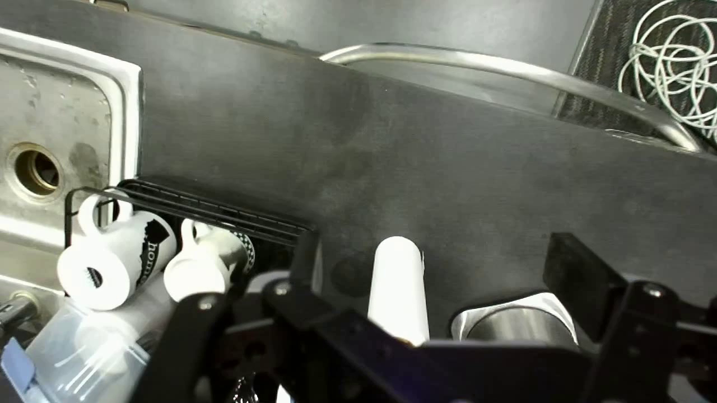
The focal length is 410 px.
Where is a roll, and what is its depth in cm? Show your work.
Location: (396, 298)
Edges: (369, 293), (424, 289)
Size in the image = √((424 − 369)² + (293 − 289)²) = 55 px
Real size ≈ 6.2 cm
Depth = focal length × real size / size in the image = 410 × 6.2 / 55 = 46.2 cm
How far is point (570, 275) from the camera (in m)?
0.142
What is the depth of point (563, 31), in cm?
126.3
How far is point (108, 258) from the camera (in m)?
0.454
